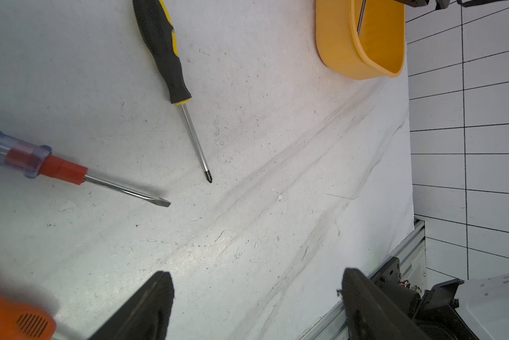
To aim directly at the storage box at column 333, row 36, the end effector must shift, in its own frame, up.
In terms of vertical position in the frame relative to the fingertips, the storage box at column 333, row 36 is further up.
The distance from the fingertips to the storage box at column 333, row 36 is 29.2 centimeters.
